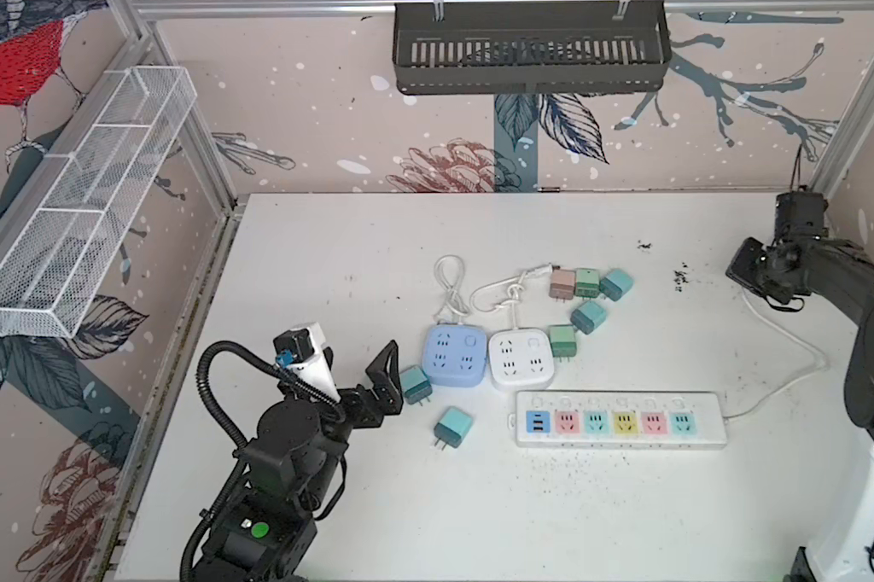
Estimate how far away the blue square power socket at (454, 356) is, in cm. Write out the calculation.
Edges: (422, 356), (487, 356)
Physical size ≈ 10.3 cm
Apparent size = 487 - 422 = 65 px
Focal length ≈ 620 px
Distance = focal length * physical size / apparent size = 620 * 10.3 / 65 = 98.2 cm
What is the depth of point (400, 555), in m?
0.833
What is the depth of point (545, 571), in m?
0.807
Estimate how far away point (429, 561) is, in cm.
82.3
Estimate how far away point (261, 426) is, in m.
0.584
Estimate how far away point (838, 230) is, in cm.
122.5
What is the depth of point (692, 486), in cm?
88.5
